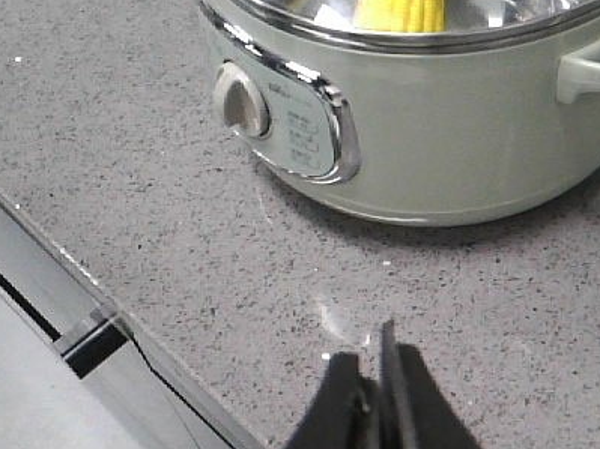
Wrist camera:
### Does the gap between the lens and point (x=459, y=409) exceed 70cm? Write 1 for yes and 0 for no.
0

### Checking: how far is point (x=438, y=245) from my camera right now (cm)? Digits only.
40.3

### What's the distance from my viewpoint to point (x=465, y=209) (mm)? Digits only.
368

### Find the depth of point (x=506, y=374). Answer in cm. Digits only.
35.0

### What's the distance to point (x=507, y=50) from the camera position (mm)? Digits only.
296

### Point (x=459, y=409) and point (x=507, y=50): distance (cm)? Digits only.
16.5

